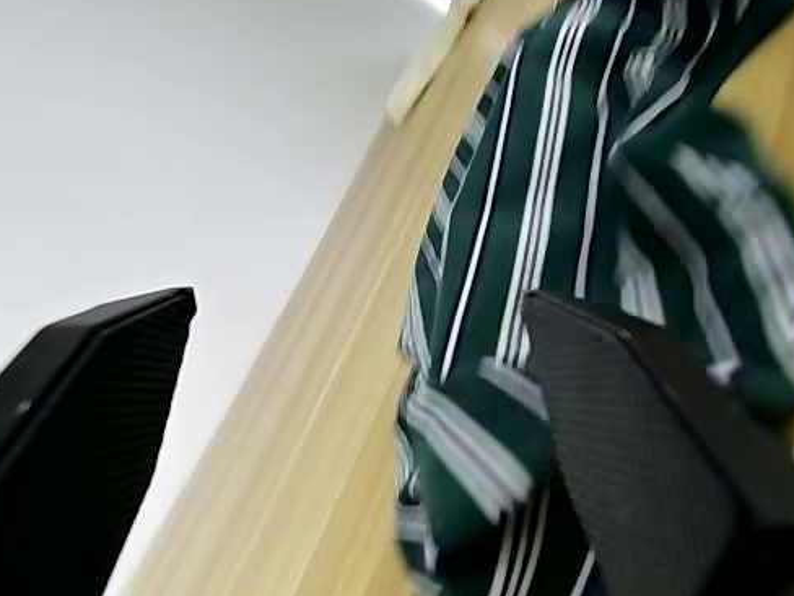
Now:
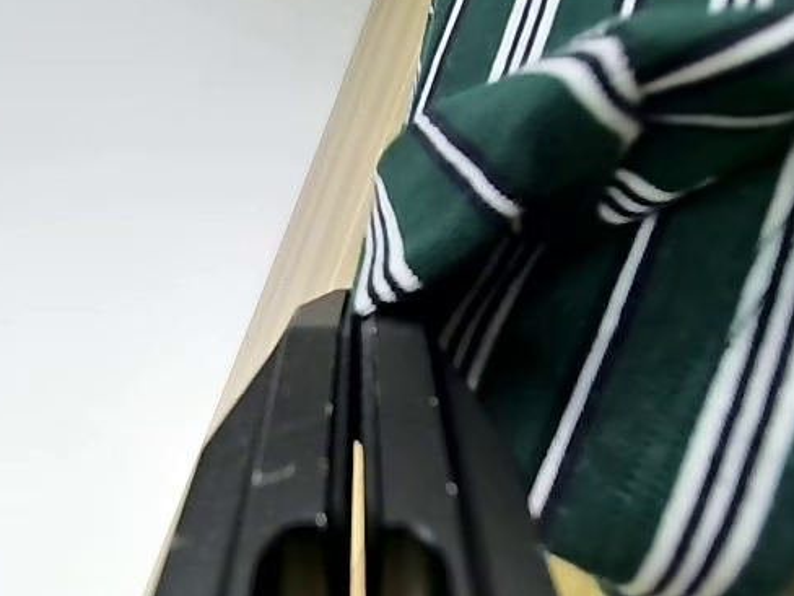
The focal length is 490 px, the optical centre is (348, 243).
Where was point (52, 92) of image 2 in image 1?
[83, 197]
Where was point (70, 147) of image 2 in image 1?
[88, 248]
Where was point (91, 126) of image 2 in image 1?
[112, 231]
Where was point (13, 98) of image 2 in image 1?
[46, 200]
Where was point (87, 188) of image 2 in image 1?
[95, 287]
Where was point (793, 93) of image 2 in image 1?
moved
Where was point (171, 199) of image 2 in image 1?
hidden
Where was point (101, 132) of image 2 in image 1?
[119, 237]
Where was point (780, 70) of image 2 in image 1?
moved
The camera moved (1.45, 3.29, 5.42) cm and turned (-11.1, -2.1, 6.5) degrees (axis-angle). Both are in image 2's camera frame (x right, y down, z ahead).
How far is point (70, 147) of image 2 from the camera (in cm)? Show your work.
Same point in image 1: (88, 248)
Lens distortion: small
With the camera's turn undone = (88, 248) rotated by (11.1, 2.1, -6.5) degrees = (105, 182)
Shift in x = 105 - 70 = 35 px
Pixels from centre = 105 - 348 = -243 px
Depth = (focal length × move right - pixels from centre × move ahead) / shift = (490 × 1.45 - (-243) × 5.42) / 35 = (710.5 - (-1317.06)) / 35 = 2027.56 / 35 = 57.9 cm
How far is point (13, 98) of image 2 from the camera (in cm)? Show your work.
Same point in image 1: (46, 200)
Lens distortion: small
With the camera's turn undone = (46, 200) rotated by (11.1, 2.1, -6.5) degrees = (54, 138)
Shift in x = 54 - 13 = 41 px
Pixels from centre = 54 - 348 = -294 px
Depth = (focal length × move right - pixels from centre × move ahead) / shift = (490 × 1.45 - (-294) × 5.42) / 41 = (710.5 - (-1593.48)) / 41 = 2303.98 / 41 = 56.2 cm
